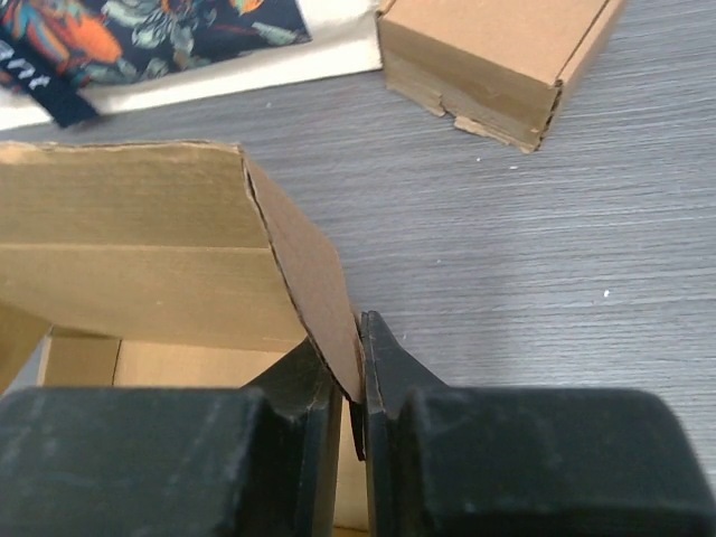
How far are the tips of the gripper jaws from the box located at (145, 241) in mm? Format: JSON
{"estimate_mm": 68}

